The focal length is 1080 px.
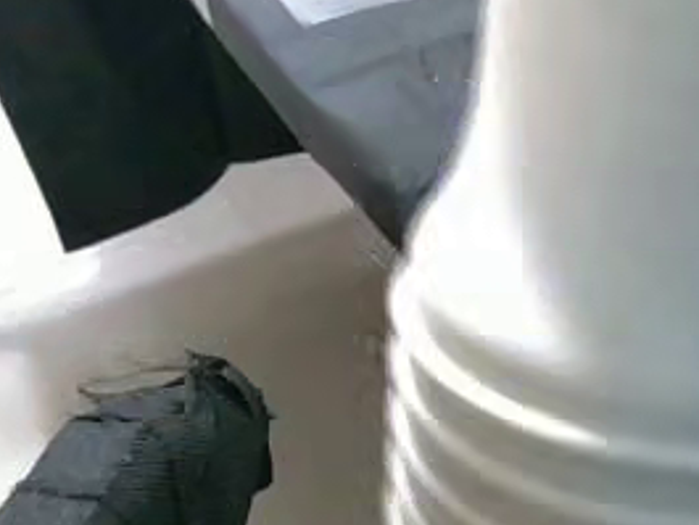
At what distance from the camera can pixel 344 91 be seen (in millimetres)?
273

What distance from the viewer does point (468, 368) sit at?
81mm

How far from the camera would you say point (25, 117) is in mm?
956

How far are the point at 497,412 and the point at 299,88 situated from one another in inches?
8.23

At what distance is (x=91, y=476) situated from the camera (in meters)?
0.079

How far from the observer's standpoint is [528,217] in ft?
0.254

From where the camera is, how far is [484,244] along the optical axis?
0.265ft

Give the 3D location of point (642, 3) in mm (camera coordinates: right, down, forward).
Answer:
(19, -17, 68)

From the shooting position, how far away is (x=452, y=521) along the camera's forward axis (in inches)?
3.33

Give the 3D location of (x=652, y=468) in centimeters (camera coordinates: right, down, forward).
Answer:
(2.1, 1.4, 7.2)

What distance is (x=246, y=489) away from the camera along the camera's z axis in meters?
0.093

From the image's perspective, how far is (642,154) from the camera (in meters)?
0.070

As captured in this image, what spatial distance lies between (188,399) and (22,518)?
1.9 cm

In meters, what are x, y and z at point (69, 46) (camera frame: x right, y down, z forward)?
(-0.224, -0.176, 0.922)

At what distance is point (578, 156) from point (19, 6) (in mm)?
913
